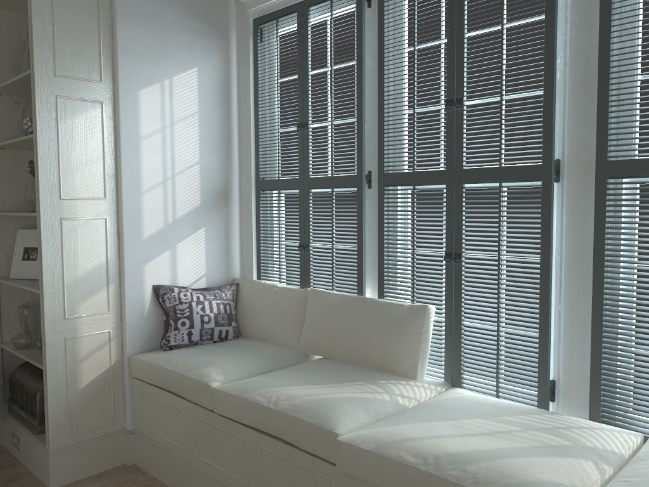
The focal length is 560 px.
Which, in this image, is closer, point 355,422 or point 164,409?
point 355,422

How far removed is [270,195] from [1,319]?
6.05 ft

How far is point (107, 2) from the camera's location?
9.66ft

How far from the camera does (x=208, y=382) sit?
2574 millimetres

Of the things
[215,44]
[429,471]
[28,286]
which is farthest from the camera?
[215,44]

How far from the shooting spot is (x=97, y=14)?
2.91 metres

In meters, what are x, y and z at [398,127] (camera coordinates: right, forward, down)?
(0.35, 2.68, -0.56)

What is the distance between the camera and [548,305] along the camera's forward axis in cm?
220

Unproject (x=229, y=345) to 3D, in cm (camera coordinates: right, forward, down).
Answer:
(-53, 314, 57)

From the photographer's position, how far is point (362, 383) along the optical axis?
95.8 inches

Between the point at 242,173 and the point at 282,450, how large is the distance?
6.13 ft

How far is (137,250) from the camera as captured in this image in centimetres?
309

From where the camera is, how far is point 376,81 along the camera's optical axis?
281cm

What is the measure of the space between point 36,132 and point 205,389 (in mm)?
1483

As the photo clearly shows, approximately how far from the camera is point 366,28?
112 inches

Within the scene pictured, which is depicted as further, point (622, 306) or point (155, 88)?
point (155, 88)

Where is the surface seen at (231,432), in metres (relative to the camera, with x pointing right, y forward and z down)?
(-0.41, 2.46, 0.83)

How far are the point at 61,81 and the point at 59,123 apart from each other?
21cm

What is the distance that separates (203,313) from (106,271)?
57 cm

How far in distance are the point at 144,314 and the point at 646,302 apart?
2.44m

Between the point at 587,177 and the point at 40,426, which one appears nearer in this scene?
the point at 587,177

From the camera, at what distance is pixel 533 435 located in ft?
6.16

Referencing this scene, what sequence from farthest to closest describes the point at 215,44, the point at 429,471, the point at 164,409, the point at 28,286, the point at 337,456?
the point at 215,44 > the point at 28,286 > the point at 164,409 > the point at 337,456 > the point at 429,471
